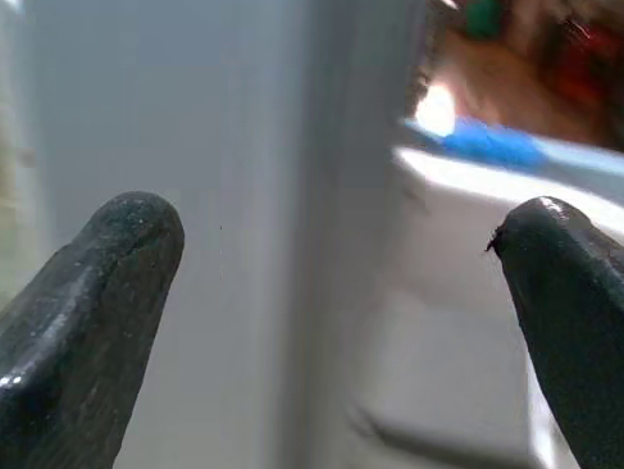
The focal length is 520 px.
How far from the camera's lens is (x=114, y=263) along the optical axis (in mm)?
71

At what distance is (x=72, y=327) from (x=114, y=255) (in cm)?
1.4

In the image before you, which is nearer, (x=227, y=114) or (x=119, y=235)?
(x=119, y=235)

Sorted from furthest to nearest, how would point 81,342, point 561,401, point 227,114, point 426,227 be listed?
point 426,227
point 227,114
point 561,401
point 81,342

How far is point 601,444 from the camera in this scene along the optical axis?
0.074m

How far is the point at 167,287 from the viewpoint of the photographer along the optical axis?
0.098 m

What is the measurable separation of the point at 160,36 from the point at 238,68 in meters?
0.023

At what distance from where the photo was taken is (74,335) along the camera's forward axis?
6.1 centimetres

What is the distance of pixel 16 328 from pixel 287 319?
0.458 feet

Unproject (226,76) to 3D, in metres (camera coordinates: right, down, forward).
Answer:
(-0.025, -0.046, 0.146)

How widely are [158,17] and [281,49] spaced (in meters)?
0.035

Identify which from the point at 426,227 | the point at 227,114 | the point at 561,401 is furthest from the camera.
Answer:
the point at 426,227

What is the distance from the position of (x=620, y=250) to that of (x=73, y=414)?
0.258 ft

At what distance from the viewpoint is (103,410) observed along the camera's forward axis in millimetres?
69

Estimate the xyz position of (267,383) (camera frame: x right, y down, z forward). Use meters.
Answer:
(-0.018, 0.060, 0.210)

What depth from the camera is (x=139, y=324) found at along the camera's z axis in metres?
0.081

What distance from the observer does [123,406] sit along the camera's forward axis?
0.078 metres

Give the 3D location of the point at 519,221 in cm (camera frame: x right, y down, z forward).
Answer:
(3.8, -0.3, 9.5)

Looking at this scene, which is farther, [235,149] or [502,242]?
[235,149]

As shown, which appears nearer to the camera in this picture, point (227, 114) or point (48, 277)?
point (48, 277)

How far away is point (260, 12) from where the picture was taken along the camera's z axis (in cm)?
13.6

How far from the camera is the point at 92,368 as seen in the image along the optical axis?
0.212 feet

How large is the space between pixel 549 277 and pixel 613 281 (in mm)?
14
